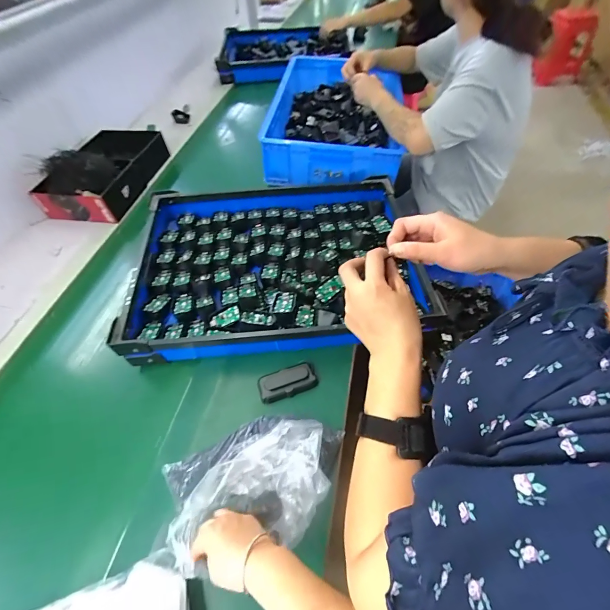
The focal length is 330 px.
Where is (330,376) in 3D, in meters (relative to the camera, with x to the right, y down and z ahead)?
(0.052, 0.145, 0.670)

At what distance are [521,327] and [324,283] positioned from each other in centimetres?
45.2

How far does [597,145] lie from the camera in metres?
2.071

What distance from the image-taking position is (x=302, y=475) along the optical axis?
47.6 cm

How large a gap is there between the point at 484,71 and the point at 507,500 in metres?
0.934

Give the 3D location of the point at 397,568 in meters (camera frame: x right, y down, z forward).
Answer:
(0.052, 0.150, 0.189)

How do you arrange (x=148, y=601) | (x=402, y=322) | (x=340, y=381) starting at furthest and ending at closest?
(x=340, y=381) > (x=148, y=601) > (x=402, y=322)

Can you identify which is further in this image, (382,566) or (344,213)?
(344,213)

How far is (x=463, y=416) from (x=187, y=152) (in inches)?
48.72

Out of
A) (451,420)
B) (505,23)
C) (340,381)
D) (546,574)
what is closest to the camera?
(546,574)

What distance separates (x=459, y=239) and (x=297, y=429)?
330 millimetres

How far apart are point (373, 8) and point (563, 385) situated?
2.069 meters

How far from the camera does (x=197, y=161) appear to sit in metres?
1.204

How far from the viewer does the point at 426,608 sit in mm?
165

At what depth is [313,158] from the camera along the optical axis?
87.4cm

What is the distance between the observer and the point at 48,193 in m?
0.912

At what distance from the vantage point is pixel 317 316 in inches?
25.30

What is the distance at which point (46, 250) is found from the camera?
0.895 metres

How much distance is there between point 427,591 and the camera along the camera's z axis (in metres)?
0.168

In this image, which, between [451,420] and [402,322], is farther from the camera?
[402,322]

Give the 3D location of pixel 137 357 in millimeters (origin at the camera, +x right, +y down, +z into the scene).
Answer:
(-316, 98, 623)

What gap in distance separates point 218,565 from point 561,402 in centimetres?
42.4

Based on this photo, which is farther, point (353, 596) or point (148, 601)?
point (148, 601)
